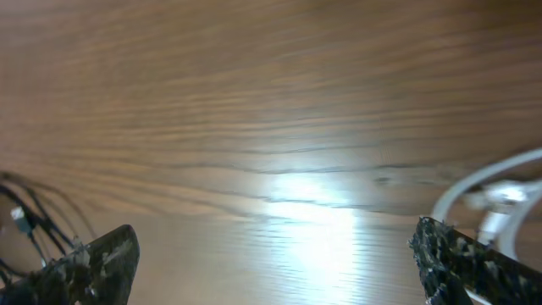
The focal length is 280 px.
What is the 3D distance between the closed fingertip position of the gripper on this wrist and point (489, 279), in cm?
6.1

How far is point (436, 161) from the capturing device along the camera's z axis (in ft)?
0.589

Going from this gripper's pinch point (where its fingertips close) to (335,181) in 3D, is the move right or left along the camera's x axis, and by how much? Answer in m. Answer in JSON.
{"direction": "right", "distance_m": 0.051}

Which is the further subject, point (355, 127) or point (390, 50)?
point (355, 127)

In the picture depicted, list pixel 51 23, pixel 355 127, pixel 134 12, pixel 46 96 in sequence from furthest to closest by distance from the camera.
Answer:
pixel 46 96, pixel 51 23, pixel 134 12, pixel 355 127

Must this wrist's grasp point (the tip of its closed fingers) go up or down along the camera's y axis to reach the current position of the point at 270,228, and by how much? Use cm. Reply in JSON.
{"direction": "down", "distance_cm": 3.3}

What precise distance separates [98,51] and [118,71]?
0.083 feet

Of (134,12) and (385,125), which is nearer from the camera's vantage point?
(385,125)

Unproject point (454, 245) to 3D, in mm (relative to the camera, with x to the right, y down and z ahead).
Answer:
(51, 26, 75)

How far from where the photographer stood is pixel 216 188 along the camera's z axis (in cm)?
24.7

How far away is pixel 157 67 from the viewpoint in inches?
8.94

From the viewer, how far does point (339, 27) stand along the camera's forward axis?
0.174 meters

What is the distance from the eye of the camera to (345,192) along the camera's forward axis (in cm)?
20.8

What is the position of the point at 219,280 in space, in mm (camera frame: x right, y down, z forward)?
(-50, 133, 283)

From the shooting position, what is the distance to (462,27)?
0.505ft

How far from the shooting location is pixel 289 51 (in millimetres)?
189

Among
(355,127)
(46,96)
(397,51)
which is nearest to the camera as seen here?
(397,51)

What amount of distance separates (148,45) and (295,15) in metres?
0.123

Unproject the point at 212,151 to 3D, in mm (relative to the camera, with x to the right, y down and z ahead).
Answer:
(-47, 0, 236)

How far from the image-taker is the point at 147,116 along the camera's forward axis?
0.809 ft

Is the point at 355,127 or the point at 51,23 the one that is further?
the point at 51,23

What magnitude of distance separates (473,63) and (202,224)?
24.5 cm

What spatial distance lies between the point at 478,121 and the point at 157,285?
35.1cm

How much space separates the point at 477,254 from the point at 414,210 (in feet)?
0.449

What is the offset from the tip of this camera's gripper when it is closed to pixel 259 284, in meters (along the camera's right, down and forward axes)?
(-0.009, 0.095, 0.172)

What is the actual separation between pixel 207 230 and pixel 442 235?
0.224 meters

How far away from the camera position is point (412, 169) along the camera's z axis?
0.612ft
